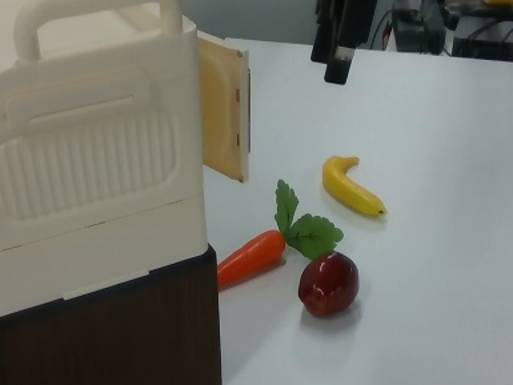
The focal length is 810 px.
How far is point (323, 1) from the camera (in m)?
0.839
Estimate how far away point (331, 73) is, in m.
0.797
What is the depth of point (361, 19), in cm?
78.1
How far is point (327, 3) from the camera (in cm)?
84.0
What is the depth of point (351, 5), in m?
0.747
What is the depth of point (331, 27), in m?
0.868
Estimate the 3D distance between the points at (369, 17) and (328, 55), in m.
0.129
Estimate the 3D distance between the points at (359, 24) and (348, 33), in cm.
3.1
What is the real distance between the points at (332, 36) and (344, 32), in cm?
11.9
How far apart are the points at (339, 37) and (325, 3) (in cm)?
8.4
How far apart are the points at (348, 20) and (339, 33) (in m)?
0.015
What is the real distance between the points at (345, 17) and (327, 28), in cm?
11.8
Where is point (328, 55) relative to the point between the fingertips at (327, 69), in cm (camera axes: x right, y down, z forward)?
0.6, -2.4, 3.6
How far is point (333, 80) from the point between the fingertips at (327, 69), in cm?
4.8
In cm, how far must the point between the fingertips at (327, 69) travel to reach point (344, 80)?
4.9
